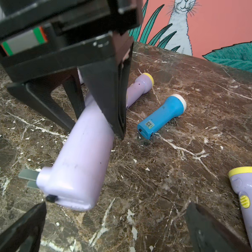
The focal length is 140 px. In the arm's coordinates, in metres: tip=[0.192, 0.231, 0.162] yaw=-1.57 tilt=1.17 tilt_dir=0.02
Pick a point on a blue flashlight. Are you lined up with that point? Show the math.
Blue flashlight: pixel (162, 115)
Where the gripper would land, going straight down: (120, 237)
Error right in the picture ≈ 0.093 m
Error up in the picture ≈ 0.197 m
Picture right, in the arm's axes = (cos(yaw), sin(yaw)) = (cos(-1.57), sin(-1.57)) = (0.001, -1.000)
Picture up, in the arm's axes = (-sin(yaw), cos(yaw)) = (1.000, 0.001)
Move = error right × picture right + error up × picture up = 0.093 × (0.001, -1.000) + 0.197 × (1.000, 0.001) = (0.197, -0.093) m
Target = tip + move = (0.192, 0.231) + (0.197, -0.093) = (0.389, 0.138) m
Length of the move = √(0.197² + (-0.093)²) = 0.218 m
Lined up (within 0.02 m)? 0.218 ≥ 0.02, so no
